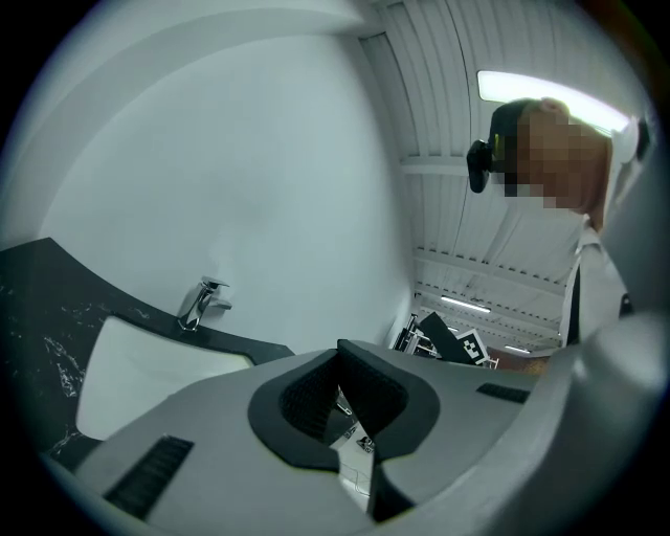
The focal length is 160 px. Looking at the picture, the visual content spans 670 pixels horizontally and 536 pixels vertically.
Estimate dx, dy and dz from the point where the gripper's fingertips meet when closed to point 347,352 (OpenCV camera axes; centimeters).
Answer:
(-0.1, 0.2, -1.5)

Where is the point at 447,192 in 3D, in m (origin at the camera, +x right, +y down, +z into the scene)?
(1.312, -0.886, 1.555)

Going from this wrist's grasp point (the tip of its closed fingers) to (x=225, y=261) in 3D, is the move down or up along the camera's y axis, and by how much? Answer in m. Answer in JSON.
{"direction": "up", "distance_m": 0.071}

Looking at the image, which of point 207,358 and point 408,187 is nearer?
point 207,358

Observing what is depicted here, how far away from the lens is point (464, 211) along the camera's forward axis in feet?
5.35

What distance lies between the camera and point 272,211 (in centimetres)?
56.2

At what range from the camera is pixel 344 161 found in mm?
804

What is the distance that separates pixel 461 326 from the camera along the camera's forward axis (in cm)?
436.3

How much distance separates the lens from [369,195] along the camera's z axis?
1.09m

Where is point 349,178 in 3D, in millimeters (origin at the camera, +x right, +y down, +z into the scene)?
(72, -525, 870)

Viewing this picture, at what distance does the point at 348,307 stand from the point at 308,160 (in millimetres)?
1010

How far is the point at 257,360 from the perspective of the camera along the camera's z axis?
17.91 inches

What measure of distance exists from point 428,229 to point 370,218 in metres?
1.60

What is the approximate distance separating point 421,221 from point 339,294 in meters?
1.89

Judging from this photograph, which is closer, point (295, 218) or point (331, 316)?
point (295, 218)

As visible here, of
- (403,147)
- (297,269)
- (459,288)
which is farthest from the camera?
(459,288)

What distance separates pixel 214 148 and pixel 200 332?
0.57m

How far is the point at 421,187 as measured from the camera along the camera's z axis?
1706mm

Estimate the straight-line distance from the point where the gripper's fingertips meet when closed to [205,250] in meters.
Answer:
0.52

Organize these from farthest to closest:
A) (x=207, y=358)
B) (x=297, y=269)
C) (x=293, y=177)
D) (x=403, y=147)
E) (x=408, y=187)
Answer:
(x=408, y=187)
(x=403, y=147)
(x=297, y=269)
(x=293, y=177)
(x=207, y=358)

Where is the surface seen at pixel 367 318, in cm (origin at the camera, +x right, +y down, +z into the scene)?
(33.2, 56.2, 163.4)

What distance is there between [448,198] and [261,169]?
6.721 ft

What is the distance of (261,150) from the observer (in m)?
0.45

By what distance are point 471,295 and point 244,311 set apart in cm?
442.5

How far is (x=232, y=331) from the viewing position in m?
0.53

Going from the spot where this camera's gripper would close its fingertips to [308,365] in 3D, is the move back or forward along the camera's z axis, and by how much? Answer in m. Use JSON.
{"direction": "back", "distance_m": 0.028}
